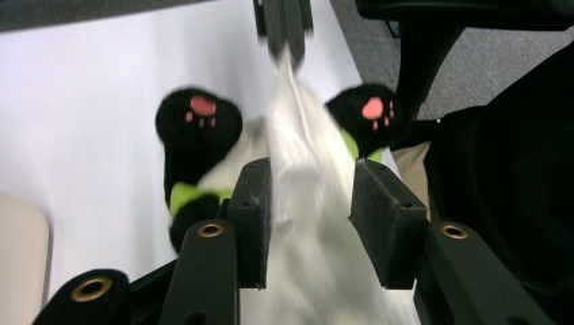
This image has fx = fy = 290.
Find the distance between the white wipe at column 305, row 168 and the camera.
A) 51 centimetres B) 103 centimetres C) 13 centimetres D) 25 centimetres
C) 13 centimetres

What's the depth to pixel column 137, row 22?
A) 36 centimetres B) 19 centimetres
A) 36 centimetres

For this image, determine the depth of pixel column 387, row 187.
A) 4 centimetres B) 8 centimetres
B) 8 centimetres

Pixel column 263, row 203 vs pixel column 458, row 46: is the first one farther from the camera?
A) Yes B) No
B) No

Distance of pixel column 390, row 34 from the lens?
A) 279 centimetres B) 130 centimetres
B) 130 centimetres

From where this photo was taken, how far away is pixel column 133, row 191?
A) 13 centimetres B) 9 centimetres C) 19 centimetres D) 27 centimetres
D) 27 centimetres

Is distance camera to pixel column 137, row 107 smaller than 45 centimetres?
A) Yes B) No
A) Yes

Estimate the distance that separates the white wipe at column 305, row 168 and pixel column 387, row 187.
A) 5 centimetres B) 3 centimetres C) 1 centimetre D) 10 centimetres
A) 5 centimetres

